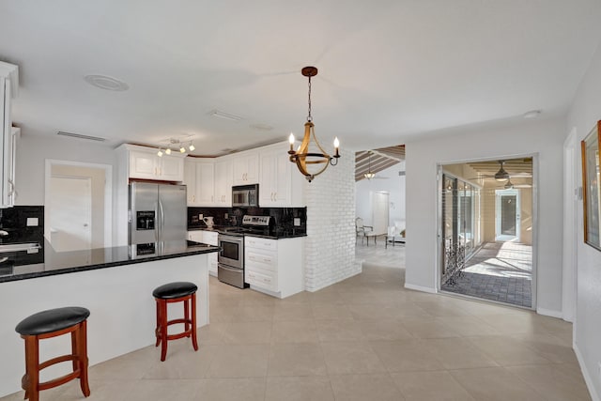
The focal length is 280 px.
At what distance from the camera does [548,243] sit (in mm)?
3467

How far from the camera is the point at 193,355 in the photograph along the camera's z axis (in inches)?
99.8

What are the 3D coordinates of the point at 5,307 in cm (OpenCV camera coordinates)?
(-212, 77, 203)

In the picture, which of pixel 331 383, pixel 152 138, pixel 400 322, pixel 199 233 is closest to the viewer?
pixel 331 383

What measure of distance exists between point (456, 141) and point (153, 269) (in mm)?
4250

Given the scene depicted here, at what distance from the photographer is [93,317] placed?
2.39m

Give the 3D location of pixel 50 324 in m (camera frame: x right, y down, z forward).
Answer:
(-1.58, 0.78, 1.78)

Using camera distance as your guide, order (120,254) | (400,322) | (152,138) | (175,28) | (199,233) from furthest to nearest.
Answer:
(199,233), (152,138), (400,322), (120,254), (175,28)

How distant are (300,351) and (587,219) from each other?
8.42ft

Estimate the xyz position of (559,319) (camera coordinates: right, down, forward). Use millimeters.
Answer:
(3060, 1411, 3342)

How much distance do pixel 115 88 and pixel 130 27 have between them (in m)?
1.10

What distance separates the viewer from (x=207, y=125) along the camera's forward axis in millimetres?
3703

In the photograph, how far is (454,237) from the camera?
4.75 metres

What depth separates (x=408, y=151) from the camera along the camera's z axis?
15.1 feet

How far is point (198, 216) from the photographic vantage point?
622cm

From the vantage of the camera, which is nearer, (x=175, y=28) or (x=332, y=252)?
(x=175, y=28)

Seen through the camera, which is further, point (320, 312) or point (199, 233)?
point (199, 233)

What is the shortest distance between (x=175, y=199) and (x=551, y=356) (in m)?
5.37

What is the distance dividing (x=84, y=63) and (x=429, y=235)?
4.52 metres

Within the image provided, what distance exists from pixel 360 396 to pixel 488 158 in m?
3.46

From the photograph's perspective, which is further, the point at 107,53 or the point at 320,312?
the point at 320,312

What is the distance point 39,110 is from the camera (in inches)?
123

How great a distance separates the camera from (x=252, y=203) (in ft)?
15.9
